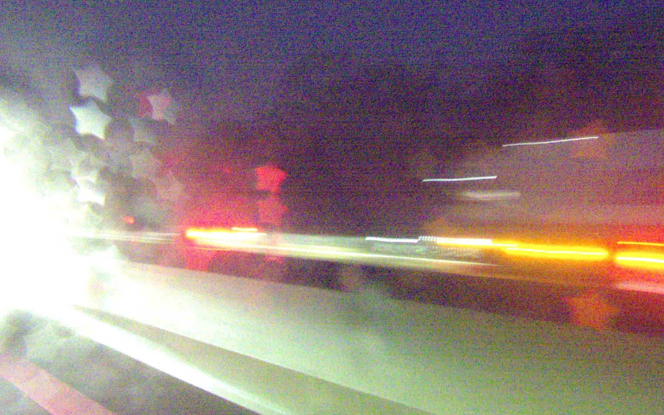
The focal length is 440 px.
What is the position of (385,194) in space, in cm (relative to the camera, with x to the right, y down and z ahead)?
(589, -144, 4953)

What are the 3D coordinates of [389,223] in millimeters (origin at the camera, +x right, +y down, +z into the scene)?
(5284, 1481, 41959)

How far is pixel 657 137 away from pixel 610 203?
199cm

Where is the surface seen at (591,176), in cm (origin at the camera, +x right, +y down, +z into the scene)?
(733, -85, 1315)

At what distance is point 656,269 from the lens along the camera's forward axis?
12130mm

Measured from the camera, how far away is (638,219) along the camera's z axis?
40.7ft

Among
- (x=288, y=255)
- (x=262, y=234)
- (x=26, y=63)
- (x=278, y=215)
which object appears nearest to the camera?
(x=26, y=63)

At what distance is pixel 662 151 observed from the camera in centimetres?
1217

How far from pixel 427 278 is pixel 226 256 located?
8679mm

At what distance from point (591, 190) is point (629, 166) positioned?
3.45 feet

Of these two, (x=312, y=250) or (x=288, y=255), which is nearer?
(x=288, y=255)

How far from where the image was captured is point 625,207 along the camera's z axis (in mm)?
12581

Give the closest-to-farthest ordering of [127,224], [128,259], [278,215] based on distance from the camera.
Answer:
[128,259] → [278,215] → [127,224]

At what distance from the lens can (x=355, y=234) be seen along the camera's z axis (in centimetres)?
3768

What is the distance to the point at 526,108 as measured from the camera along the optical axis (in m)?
33.8

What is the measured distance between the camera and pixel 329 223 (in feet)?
137

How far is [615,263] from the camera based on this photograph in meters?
12.7

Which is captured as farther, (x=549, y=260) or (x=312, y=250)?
(x=312, y=250)

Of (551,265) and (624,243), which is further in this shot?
(551,265)

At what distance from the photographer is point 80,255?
33.4 ft

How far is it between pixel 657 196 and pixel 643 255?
154cm

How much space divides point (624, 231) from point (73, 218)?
83.2 m

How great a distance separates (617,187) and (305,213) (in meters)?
33.6
